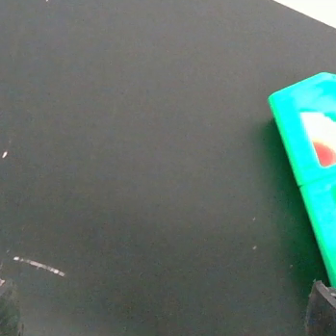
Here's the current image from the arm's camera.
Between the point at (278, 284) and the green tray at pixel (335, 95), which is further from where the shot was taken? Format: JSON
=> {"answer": "green tray at pixel (335, 95)"}
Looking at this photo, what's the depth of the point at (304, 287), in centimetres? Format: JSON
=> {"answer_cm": 39.1}
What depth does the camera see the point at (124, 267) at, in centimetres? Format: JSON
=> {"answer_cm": 32.4}
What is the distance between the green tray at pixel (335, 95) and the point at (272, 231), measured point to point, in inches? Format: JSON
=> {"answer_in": 8.0}
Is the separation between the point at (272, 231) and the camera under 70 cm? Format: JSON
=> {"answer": true}
